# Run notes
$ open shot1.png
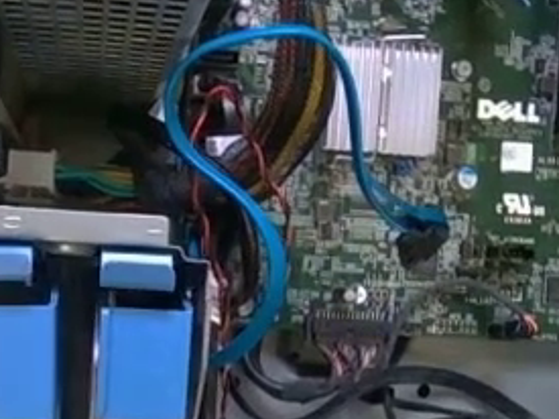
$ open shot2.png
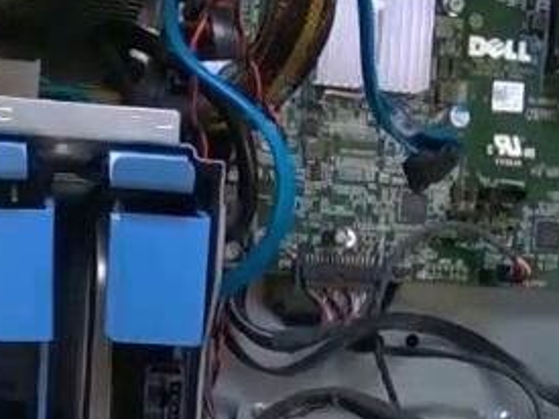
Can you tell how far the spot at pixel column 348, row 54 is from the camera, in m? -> 0.320 meters.
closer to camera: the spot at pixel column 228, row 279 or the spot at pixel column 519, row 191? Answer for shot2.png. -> The spot at pixel column 228, row 279.
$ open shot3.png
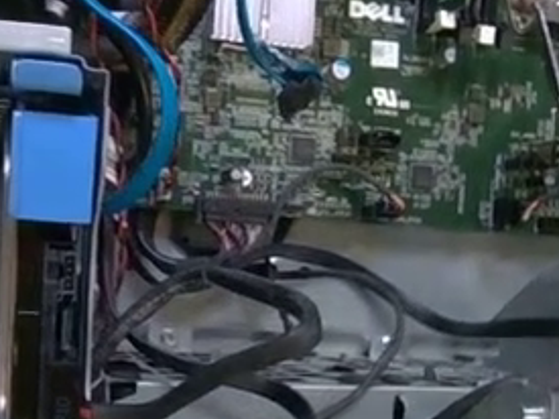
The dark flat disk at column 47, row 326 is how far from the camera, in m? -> 0.193 meters.
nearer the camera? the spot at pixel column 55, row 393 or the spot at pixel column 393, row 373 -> The spot at pixel column 55, row 393.
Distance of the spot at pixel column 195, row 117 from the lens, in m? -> 0.349 meters.
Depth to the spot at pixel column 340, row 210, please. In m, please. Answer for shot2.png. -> 0.321 meters.
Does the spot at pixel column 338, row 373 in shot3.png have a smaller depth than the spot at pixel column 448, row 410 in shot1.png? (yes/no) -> Yes.
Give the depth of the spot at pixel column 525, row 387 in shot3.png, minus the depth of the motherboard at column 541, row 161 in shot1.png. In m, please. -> -0.113 meters.
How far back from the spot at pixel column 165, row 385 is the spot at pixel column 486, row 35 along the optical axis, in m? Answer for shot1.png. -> 0.178 meters.
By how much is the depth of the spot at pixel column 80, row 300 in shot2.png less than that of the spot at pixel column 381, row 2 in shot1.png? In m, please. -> 0.173 meters.
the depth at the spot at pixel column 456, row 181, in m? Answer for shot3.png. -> 0.398 meters.
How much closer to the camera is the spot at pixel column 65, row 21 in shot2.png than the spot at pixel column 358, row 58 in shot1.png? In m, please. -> 0.056 meters.
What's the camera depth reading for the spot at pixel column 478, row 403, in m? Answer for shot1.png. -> 0.358 meters.
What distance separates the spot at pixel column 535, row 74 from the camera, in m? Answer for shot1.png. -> 0.359 meters.
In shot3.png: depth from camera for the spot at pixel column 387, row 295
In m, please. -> 0.387 meters.
